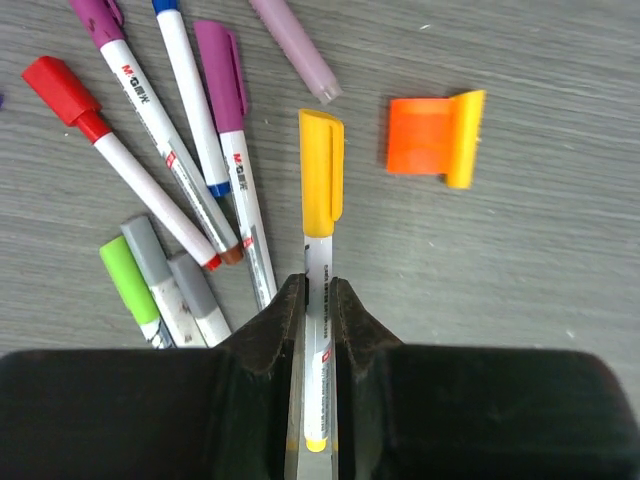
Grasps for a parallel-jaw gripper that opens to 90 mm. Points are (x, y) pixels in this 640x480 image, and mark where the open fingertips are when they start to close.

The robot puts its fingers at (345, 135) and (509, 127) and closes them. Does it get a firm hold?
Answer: Yes

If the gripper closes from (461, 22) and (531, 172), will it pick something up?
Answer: No

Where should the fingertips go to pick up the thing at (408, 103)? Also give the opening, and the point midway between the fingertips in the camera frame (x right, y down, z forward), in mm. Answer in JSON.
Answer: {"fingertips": [[417, 207], [444, 63]], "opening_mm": 62, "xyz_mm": [49, -45, 173]}

